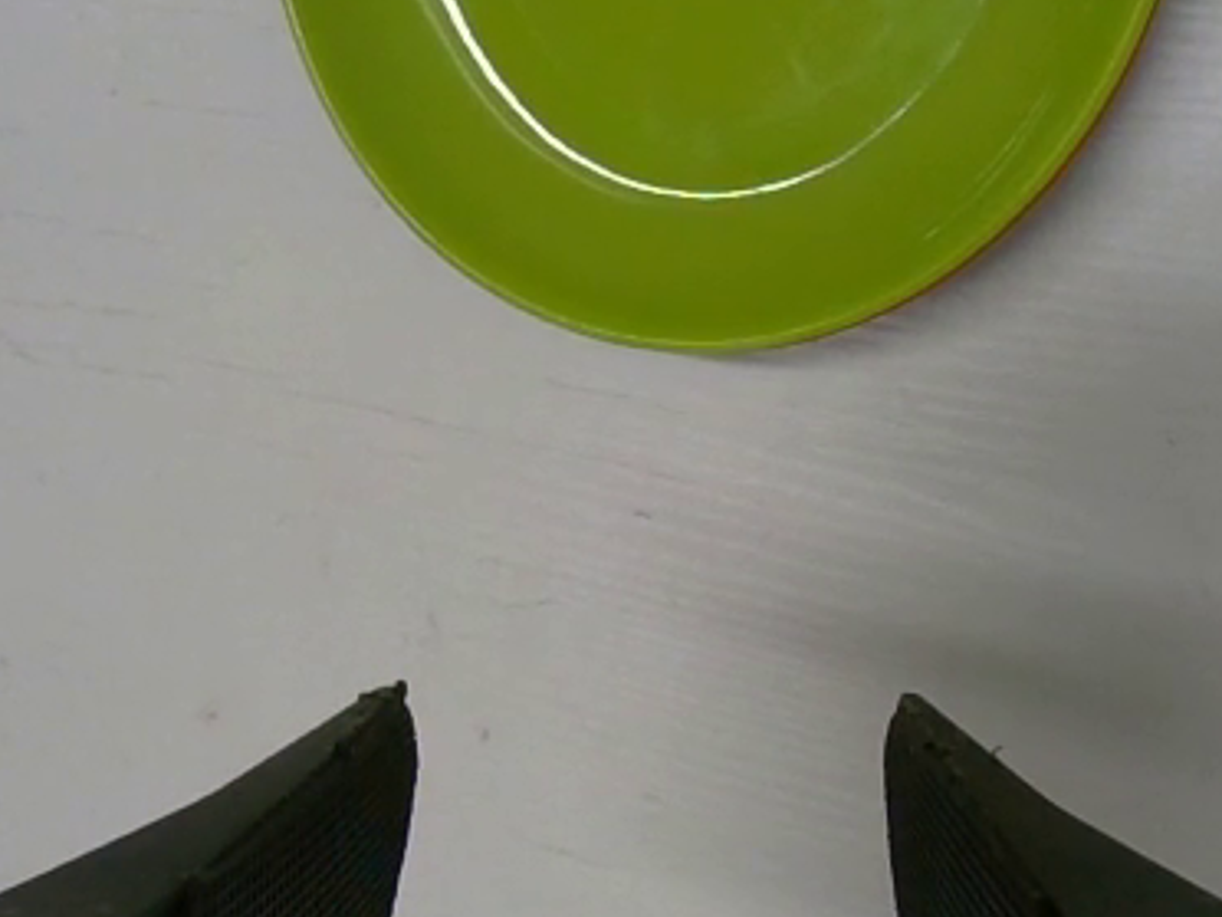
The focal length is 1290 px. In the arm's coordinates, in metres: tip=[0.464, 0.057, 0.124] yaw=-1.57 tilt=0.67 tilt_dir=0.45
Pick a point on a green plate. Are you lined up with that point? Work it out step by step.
Green plate: pixel (711, 50)
Going straight down, the gripper lands at: (854, 509)
Error right in the picture ≈ -0.026 m
Error up in the picture ≈ 0.083 m
Picture right, in the arm's axes = (cos(yaw), sin(yaw)) = (cos(-1.57), sin(-1.57)) = (0.001, -1.000)
Picture up, in the arm's axes = (-sin(yaw), cos(yaw)) = (1.000, 0.001)
Move = error right * picture right + error up * picture up = -0.026 * (0.001, -1.000) + 0.083 * (1.000, 0.001) = (0.083, 0.026) m
Target = tip + move = (0.464, 0.057) + (0.083, 0.026) = (0.547, 0.083) m
Length of the move = sqrt(0.083^2 + 0.026^2) = 0.087 m
Lined up (within 0.02 m)? 0.087 >= 0.02, so no
